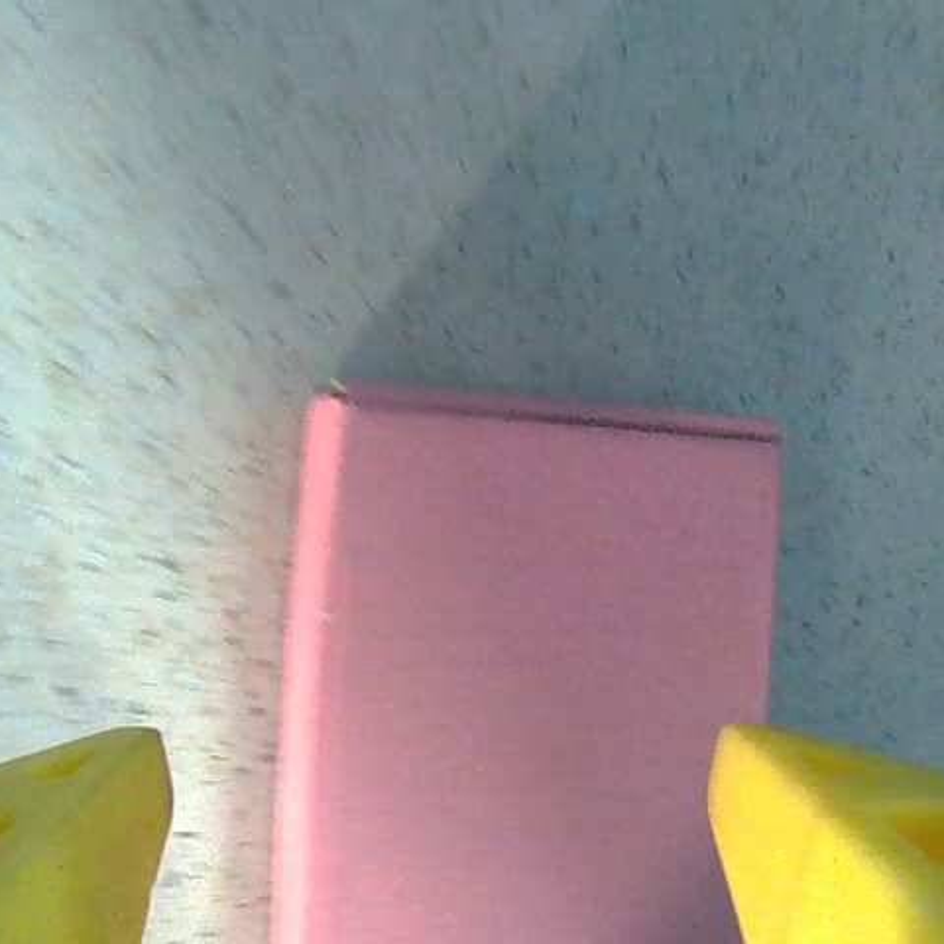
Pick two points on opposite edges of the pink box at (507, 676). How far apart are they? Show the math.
Physical span ≈ 13.4 cm
Edge pixels: (285, 662), (766, 694)
Span in pixels = √((766 - 285)² + (694 - 662)²) = 482 px
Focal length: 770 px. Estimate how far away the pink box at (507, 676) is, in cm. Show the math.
Distance from the camera = focal length · physical span / span in pixels = 770 · 13.4 / 482 = 21.4 cm
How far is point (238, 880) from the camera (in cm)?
20.2
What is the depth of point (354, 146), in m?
0.210
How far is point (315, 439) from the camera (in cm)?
19.6
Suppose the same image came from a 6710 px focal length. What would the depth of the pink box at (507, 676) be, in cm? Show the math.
Distance from the camera = focal length · physical span / span in pixels = 6710 · 13.4 / 482 = 186.5 cm
